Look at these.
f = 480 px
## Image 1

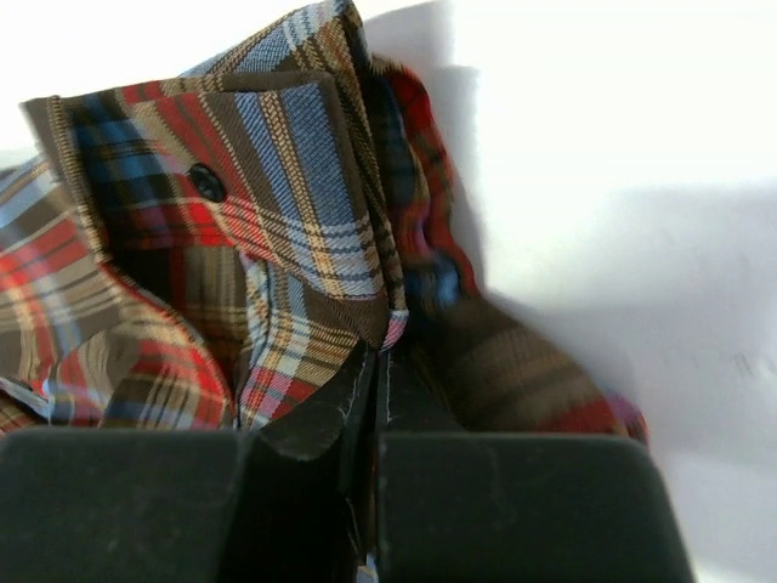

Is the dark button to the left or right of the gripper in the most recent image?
left
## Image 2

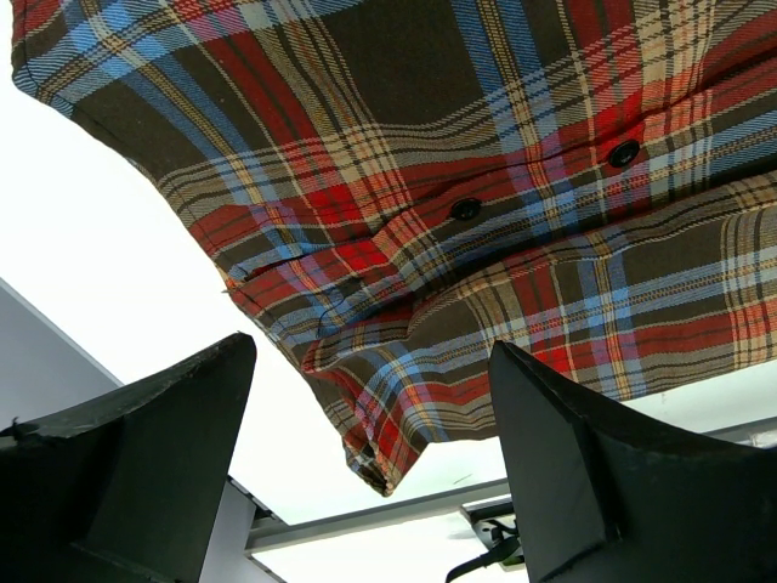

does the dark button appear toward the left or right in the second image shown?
right
